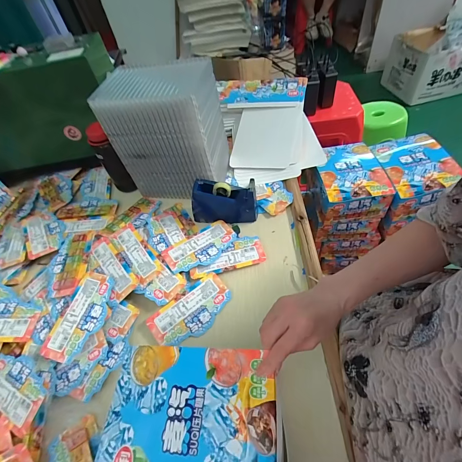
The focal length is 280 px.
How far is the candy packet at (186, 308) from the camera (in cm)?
48.3
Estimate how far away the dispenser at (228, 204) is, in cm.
58.0
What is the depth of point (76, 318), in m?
0.462
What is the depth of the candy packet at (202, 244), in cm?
55.0
